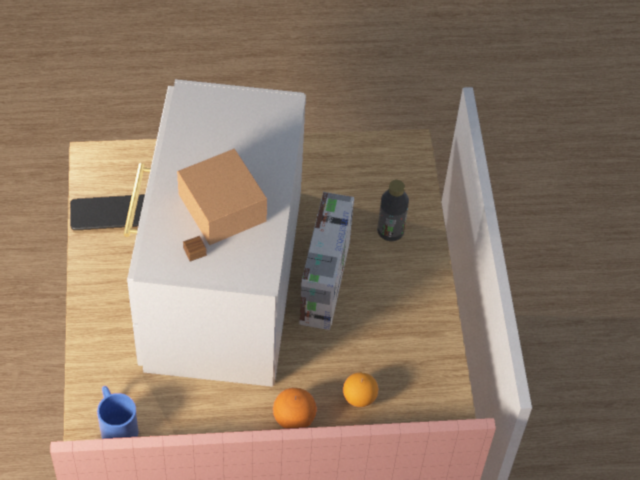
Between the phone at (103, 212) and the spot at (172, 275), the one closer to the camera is the spot at (172, 275).
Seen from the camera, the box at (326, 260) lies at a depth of 2.64m.
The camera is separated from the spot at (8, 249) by 3.71m.
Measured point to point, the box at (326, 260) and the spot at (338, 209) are 0.12m apart.
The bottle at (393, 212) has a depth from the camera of 2.78m.
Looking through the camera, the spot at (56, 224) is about 3.76m away.
